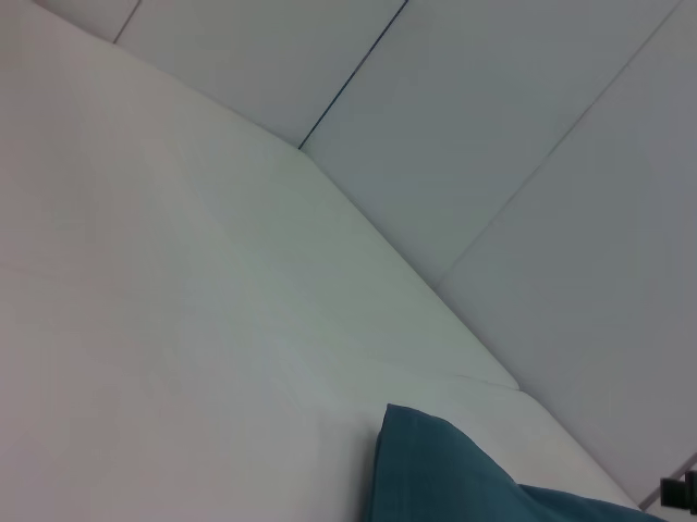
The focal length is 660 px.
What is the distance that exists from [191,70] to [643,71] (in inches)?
24.59

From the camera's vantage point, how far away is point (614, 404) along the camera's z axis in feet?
2.63

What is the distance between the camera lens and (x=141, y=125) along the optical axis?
683 mm

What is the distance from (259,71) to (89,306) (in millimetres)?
774

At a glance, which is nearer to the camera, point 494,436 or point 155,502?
point 155,502

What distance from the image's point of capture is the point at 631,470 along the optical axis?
77.3 centimetres

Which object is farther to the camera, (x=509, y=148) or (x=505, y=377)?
(x=509, y=148)

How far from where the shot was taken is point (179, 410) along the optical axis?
1.087ft

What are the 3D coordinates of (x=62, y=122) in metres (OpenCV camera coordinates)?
(-0.228, -0.118, 0.549)

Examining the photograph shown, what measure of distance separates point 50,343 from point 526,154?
0.78 m

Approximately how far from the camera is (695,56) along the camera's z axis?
0.84 metres

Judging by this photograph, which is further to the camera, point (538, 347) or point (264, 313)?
point (538, 347)

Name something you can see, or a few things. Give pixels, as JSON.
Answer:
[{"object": "shirt", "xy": [436, 479]}]

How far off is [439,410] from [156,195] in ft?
1.00

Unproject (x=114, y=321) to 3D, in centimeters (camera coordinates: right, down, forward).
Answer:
(-12.2, 3.0, 35.9)

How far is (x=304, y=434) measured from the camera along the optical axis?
39.2 cm

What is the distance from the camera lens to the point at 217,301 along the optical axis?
464 mm

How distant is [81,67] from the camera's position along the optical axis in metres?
0.71
